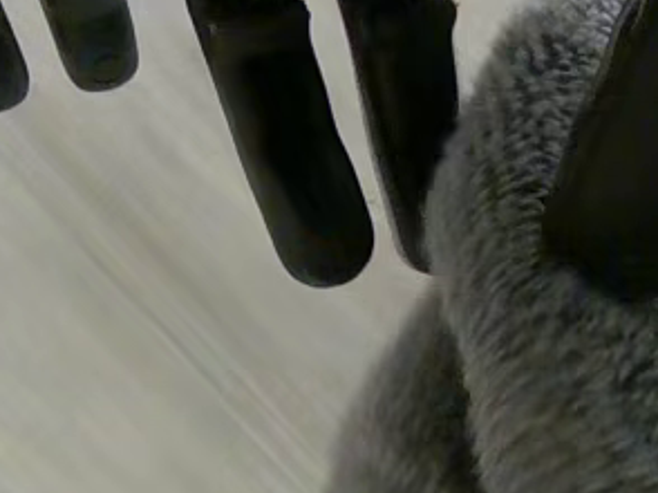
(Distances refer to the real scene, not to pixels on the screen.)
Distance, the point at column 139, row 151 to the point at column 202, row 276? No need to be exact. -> 10cm
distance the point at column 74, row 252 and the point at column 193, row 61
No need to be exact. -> 17cm
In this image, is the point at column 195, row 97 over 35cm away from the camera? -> yes
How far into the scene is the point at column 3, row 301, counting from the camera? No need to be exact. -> 58cm
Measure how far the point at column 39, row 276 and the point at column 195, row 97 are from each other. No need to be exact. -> 17cm
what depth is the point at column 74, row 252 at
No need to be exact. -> 60cm
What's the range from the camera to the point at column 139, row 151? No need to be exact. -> 64cm
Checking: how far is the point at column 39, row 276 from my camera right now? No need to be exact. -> 59cm
